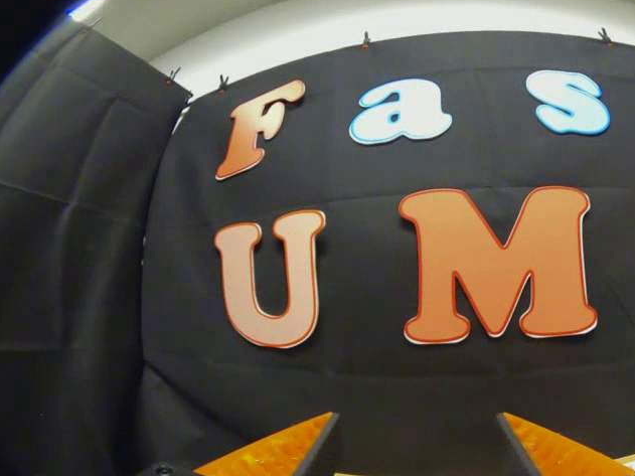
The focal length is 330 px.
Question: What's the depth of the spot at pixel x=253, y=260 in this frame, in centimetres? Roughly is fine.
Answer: The camera is 75cm from the spot at pixel x=253, y=260.

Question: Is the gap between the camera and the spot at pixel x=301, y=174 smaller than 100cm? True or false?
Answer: True

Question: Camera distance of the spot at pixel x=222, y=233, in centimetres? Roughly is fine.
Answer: It's roughly 81cm from the lens.

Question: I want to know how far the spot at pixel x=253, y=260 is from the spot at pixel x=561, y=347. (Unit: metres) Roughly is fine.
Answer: They're about 0.69m apart.

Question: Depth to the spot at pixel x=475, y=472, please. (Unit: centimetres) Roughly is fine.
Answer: Estimated at 45cm.

